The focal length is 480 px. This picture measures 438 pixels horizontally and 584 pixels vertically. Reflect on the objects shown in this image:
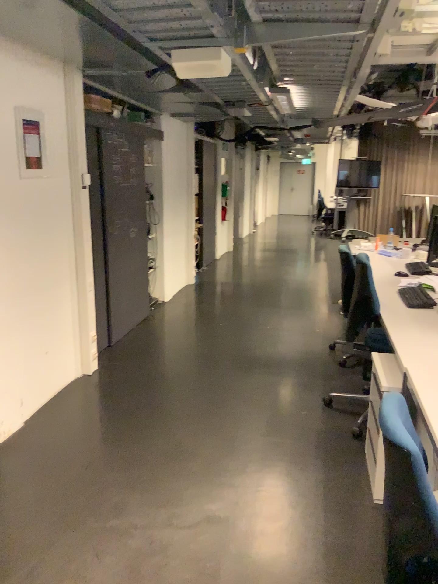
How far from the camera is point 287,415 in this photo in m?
3.15

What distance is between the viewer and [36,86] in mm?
2965

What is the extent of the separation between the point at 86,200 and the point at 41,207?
47 cm

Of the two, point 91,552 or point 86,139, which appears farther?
point 86,139

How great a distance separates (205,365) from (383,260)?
6.53 feet

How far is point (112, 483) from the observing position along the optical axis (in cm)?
243

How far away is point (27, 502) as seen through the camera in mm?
2291

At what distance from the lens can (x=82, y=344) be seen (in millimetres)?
3693

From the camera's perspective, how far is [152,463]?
2.61 metres

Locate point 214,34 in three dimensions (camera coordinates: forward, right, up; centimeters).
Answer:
(214, -2, 111)

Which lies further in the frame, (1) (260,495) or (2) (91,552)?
(1) (260,495)

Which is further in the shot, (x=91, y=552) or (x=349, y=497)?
(x=349, y=497)

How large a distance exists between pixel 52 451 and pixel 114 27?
2203mm

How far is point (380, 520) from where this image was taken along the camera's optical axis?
219 centimetres

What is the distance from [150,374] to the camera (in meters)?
3.79

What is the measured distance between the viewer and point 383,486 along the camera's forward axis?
217 cm

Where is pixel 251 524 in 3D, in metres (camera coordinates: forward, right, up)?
(2.15, 0.15, -1.06)

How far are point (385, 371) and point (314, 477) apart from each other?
67cm

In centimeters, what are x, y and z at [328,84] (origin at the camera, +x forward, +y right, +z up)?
(347, 79, 144)

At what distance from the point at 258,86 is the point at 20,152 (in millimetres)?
1714

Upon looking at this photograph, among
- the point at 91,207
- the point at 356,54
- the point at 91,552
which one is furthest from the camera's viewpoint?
the point at 91,207

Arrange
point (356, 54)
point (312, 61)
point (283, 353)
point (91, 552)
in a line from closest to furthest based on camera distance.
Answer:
point (91, 552) < point (356, 54) < point (312, 61) < point (283, 353)

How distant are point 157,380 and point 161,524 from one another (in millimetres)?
1564
